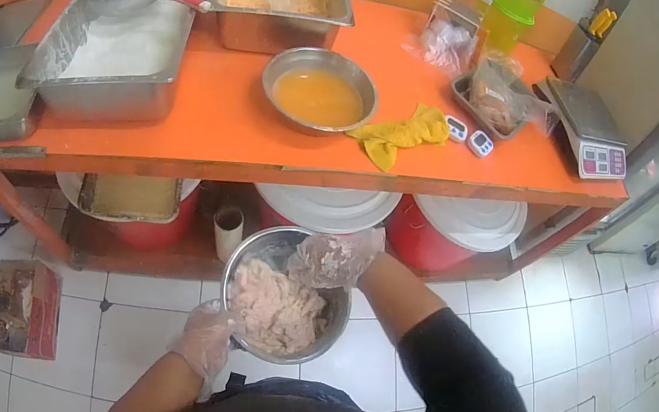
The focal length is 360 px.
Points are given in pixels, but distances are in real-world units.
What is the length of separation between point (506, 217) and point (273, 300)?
0.97 m

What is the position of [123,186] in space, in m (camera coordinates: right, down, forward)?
(-0.567, -0.053, 0.887)

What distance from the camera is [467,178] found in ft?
2.54

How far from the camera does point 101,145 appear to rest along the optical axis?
0.59 metres

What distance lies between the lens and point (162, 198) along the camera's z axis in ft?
2.92

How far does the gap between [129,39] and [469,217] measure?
1.13 metres

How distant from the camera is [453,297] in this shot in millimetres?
1555

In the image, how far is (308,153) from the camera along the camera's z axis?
695 millimetres

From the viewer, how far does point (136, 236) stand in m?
1.21

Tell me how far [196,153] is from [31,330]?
97.7cm

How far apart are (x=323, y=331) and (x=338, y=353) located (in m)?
0.87

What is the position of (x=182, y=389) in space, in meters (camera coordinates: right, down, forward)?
(-0.152, 0.206, 0.339)

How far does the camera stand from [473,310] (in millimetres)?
1553

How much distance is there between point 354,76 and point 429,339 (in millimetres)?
540

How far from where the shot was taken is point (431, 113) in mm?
806

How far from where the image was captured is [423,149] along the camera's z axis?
76.2cm

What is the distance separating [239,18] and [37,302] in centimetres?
116.3

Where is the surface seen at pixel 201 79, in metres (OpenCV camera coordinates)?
(-0.264, -0.271, 0.699)
